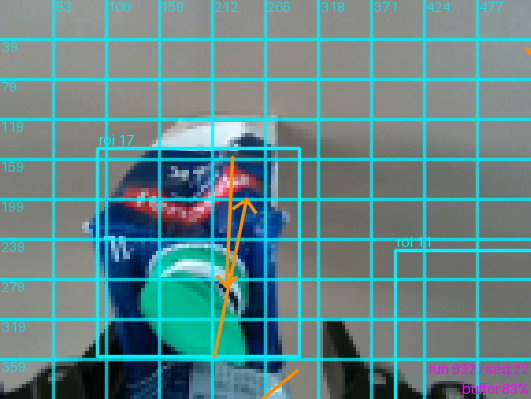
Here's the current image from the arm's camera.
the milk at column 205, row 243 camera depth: 104 millimetres.
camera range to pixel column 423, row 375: 365 millimetres.
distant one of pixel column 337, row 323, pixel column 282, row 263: Pixel column 282, row 263.
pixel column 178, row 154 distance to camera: 169 millimetres.
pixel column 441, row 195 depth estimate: 300 millimetres.
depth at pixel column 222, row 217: 111 millimetres.
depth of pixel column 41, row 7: 254 millimetres.
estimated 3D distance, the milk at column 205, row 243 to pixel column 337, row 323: 71 millimetres.
